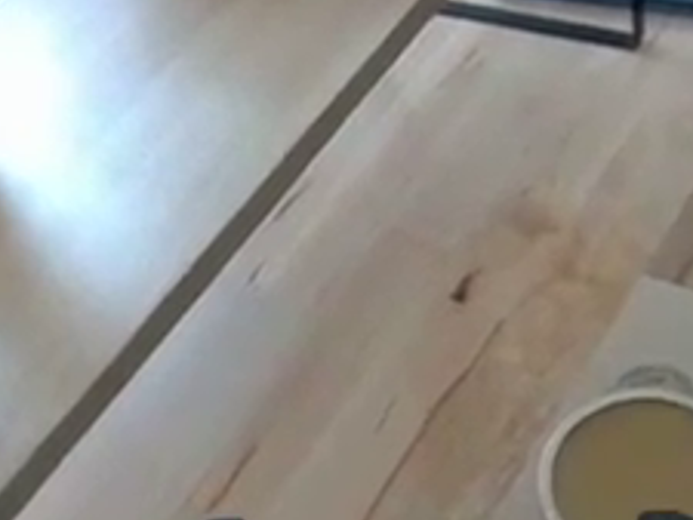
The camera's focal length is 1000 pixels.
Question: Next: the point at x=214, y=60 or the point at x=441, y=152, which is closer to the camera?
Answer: The nearer one is the point at x=214, y=60.

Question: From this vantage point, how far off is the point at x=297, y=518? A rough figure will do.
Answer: 41 cm, roughly.

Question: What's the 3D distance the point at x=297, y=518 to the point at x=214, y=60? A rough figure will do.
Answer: About 19 cm.

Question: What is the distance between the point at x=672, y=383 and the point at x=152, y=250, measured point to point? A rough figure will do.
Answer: About 22 cm apart.

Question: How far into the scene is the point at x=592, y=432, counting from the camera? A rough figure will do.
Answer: I'd say 28 cm.

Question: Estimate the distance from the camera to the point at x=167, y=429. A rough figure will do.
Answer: I'd say 46 cm.

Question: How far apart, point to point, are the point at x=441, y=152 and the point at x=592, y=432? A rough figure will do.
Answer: Around 27 cm.

